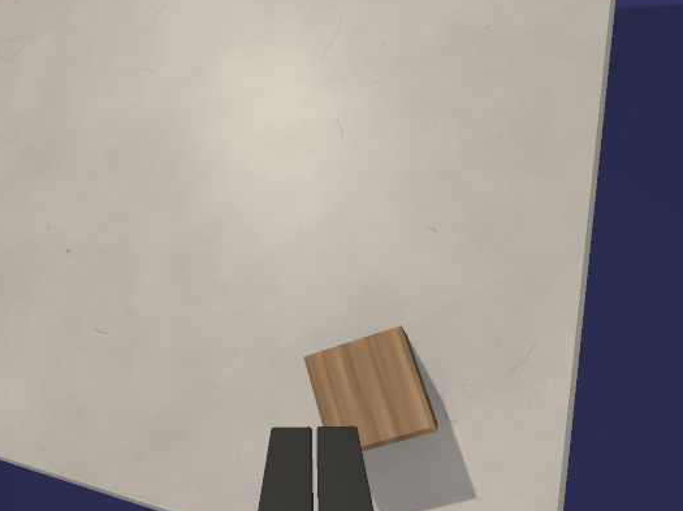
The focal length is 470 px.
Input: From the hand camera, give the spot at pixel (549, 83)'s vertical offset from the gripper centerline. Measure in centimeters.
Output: 6.2 cm up
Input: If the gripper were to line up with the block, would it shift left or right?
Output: right
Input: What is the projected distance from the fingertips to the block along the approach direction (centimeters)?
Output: approx. 3.2 cm
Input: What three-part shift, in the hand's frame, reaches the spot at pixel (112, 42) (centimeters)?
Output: 9.3 cm to the left, then 7.5 cm up, then 18.0 cm forward
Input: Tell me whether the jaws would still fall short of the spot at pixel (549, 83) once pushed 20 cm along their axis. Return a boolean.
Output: false
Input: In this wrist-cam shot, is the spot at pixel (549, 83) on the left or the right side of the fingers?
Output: right
